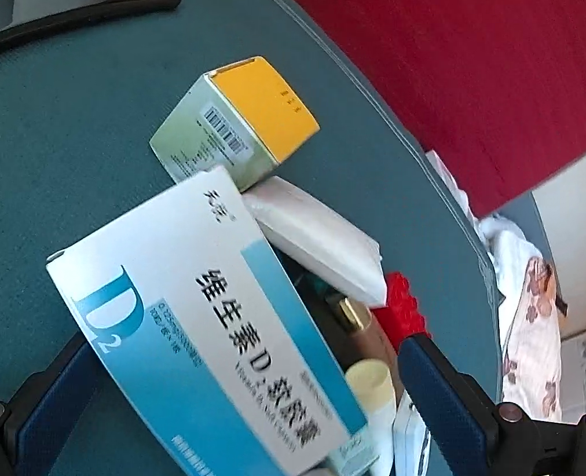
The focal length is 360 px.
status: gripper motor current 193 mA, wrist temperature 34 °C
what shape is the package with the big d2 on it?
it's a long rectangular box with flat sides and straight edges.

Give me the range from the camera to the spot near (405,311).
It's about 228 mm away.

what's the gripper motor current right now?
the gripper motor current is 193 mA.

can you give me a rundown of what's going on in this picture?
a white and blue box with chinese writing is right by the gripper's dark fingers, over a dark teal surface. a small yellow and green box, a white oblong item, something bumpy and red and a few other things are clustered around it. there's a deep red area in the top right and some patterned pale fabric at the right edge.

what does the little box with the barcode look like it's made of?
it looks like thin printed cardboard.

